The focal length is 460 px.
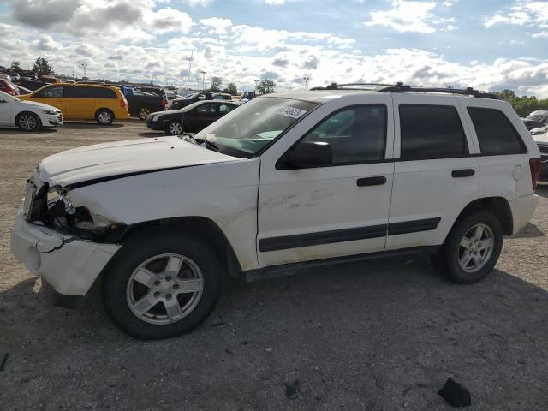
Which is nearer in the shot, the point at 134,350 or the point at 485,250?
the point at 134,350

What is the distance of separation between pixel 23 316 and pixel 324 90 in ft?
11.0

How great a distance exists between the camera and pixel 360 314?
374cm

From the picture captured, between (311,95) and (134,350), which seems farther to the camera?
(311,95)

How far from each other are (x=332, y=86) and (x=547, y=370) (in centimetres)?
328

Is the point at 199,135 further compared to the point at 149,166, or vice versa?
the point at 199,135

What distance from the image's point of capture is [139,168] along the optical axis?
310 cm

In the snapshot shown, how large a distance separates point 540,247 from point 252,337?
4.30m

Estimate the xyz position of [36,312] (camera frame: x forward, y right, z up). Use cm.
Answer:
(344, -179, -81)

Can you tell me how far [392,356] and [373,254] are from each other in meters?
0.96

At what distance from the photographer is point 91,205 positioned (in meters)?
2.87

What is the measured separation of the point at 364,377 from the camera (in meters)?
2.92

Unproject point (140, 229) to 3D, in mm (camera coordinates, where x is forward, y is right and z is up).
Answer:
(3076, -898, -165)

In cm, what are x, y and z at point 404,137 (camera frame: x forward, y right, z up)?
(386, 110, 58)

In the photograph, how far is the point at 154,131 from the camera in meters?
18.3

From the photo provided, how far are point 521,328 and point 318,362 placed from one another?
71.1 inches

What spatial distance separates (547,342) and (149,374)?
2.93 metres

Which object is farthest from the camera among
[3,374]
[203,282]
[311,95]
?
[311,95]

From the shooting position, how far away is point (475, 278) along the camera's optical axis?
4.48 metres

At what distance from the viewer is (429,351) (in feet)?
10.7

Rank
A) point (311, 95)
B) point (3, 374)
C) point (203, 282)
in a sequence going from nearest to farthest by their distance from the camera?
point (3, 374)
point (203, 282)
point (311, 95)

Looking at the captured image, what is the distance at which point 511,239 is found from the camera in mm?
6027

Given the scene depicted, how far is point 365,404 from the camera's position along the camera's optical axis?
8.75ft
